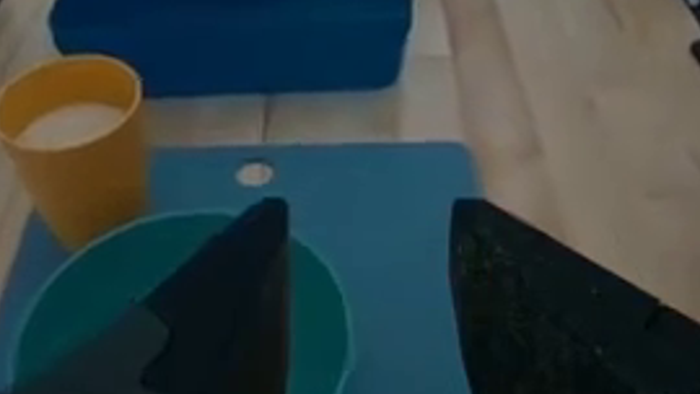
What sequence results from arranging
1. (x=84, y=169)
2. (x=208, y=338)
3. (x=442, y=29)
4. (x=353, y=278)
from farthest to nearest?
1. (x=442, y=29)
2. (x=353, y=278)
3. (x=84, y=169)
4. (x=208, y=338)

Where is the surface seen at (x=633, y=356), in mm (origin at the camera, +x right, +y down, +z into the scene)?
(22, 12, 69)

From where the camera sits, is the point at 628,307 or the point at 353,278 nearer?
the point at 628,307

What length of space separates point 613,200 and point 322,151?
0.19 metres

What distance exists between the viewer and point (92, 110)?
0.47 metres

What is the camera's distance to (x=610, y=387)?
6.7cm

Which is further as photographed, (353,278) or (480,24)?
(480,24)

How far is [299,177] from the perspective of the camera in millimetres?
548

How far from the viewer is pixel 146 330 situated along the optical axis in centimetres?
7.1

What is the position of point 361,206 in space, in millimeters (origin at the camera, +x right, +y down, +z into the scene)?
(6, 5, 529)

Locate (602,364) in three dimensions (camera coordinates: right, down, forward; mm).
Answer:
(20, 13, 68)

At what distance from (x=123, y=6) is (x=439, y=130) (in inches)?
11.85

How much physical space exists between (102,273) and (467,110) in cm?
29.1

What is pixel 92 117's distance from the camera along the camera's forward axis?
18.37 inches

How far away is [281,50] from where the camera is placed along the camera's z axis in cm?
58.2

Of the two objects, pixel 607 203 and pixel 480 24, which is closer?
pixel 607 203

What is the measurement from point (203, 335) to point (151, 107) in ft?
1.81

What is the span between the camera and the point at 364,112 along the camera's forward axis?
0.59 metres

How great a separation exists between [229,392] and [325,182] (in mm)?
479

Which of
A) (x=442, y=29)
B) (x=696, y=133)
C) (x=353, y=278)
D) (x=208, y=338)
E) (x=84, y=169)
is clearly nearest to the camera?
(x=208, y=338)

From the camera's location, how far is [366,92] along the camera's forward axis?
0.61 m

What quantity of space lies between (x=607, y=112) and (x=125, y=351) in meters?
0.57

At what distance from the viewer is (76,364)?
0.07 m
